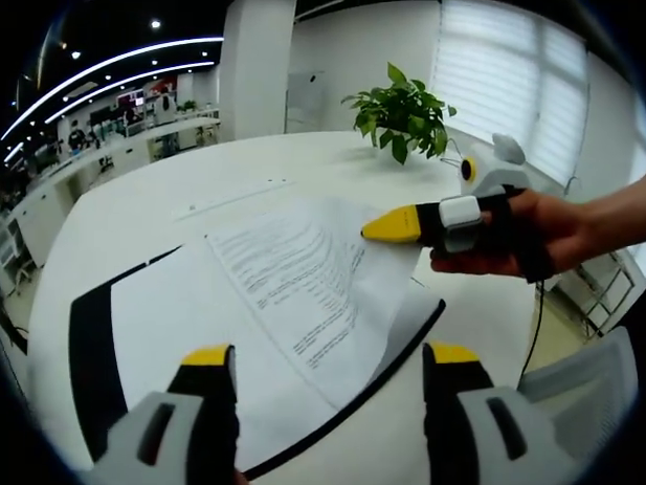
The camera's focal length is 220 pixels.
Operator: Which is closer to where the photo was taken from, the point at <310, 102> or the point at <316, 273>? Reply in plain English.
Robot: The point at <316, 273> is closest.
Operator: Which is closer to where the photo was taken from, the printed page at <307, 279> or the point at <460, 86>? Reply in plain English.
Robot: The printed page at <307, 279> is closest.
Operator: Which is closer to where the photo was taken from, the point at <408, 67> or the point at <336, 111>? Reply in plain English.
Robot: The point at <408, 67> is closest.
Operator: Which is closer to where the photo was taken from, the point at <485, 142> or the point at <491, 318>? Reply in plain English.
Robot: The point at <491, 318> is closest.
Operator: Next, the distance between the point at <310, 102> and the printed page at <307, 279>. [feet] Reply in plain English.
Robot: 11.0 ft
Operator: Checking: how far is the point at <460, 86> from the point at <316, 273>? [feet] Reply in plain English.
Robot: Around 8.1 ft.
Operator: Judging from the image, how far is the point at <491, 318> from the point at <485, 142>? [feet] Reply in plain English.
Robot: About 7.3 ft.
